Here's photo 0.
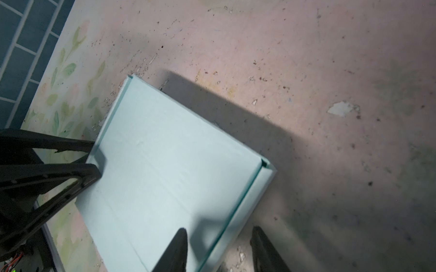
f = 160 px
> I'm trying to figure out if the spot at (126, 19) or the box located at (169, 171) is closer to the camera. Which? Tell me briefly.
Should be the box located at (169, 171).
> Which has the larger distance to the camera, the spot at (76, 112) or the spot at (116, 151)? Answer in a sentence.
The spot at (76, 112), it's more distant.
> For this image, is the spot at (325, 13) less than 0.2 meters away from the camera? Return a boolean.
True
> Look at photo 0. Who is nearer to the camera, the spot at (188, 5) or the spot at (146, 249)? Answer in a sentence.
It's the spot at (146, 249).
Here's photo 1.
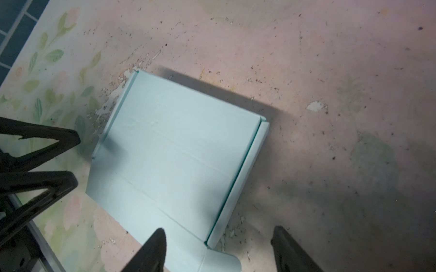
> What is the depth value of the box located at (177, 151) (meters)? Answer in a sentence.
The depth is 0.145 meters.
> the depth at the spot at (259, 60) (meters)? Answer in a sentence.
It's 0.188 meters away.
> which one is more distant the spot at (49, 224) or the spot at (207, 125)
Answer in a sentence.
The spot at (49, 224) is more distant.
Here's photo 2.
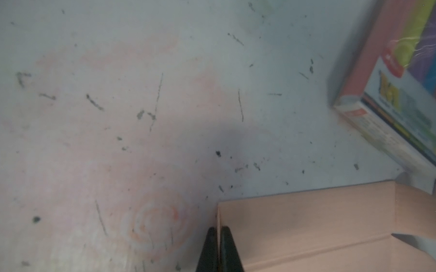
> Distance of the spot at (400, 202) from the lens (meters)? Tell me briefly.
Around 0.132 meters.
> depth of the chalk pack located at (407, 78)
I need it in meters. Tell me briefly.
Roughly 0.112 meters.
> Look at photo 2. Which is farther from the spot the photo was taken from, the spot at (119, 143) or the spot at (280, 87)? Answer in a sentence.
The spot at (280, 87) is further.
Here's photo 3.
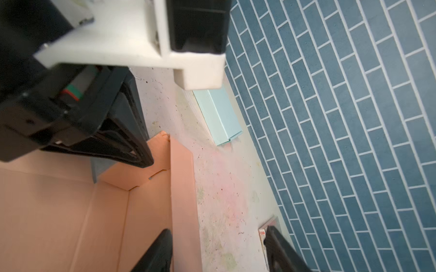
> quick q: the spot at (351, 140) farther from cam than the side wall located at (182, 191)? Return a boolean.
True
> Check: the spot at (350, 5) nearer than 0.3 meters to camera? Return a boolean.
False
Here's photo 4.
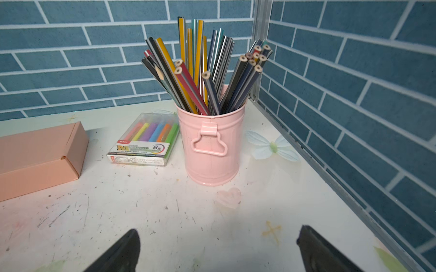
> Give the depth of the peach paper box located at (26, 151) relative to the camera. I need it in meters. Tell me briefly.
Roughly 0.254 meters from the viewpoint.
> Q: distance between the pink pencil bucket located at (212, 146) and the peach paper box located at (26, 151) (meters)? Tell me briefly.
~0.297 meters
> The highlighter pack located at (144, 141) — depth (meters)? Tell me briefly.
Somewhere near 0.307 meters.
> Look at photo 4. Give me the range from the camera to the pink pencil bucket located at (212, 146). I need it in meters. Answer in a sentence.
The camera is 0.204 meters from the pink pencil bucket located at (212, 146).
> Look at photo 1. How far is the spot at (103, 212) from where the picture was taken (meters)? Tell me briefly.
Roughly 0.205 meters.
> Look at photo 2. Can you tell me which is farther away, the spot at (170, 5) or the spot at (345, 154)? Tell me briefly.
The spot at (345, 154).
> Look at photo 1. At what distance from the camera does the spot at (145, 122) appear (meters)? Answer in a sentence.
The depth is 0.162 meters.
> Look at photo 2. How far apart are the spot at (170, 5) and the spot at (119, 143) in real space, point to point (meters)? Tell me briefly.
Straight line: 0.077 meters.
